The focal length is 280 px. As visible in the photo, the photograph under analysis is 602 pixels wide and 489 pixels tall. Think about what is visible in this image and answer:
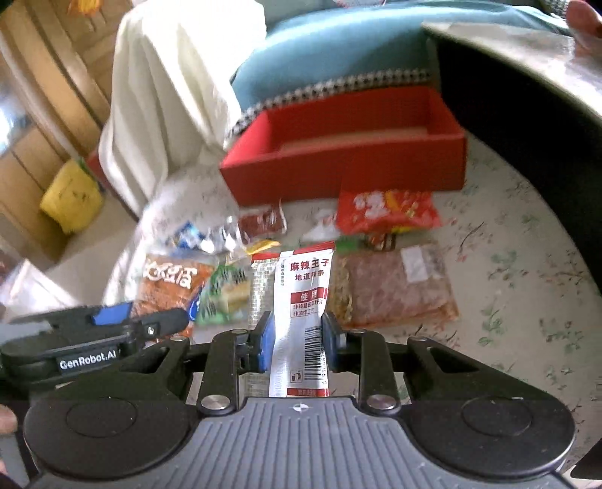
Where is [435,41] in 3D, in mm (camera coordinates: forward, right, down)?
(318, 222, -344)

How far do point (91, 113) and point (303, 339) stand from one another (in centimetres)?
223.3

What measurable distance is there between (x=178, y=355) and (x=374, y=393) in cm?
5.7

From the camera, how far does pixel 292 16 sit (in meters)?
0.666

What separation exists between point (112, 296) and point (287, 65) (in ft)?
1.513

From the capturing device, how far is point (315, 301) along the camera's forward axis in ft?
0.459

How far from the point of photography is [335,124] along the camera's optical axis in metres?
0.429

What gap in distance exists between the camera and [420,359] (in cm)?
7.4

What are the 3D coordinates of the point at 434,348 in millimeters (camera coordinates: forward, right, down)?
(79, 43, 30)

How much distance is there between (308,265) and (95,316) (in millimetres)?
173

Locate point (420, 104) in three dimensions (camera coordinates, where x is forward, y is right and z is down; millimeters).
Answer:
(372, 193, -237)

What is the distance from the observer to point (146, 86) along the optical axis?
0.383 meters

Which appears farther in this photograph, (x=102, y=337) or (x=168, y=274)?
(x=168, y=274)

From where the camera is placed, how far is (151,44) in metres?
0.306

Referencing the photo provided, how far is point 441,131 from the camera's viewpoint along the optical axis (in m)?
0.324

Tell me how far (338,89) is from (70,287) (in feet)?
4.582

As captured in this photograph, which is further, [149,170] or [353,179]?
[149,170]

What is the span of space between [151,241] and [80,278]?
1.032 m

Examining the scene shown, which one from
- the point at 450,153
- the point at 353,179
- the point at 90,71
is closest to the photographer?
the point at 450,153

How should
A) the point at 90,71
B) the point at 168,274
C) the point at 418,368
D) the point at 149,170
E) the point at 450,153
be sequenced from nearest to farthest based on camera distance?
1. the point at 418,368
2. the point at 168,274
3. the point at 450,153
4. the point at 149,170
5. the point at 90,71

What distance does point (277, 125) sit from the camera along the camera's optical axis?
45.0 centimetres

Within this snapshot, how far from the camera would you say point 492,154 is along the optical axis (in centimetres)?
30.4

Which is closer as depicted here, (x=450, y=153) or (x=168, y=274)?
(x=168, y=274)
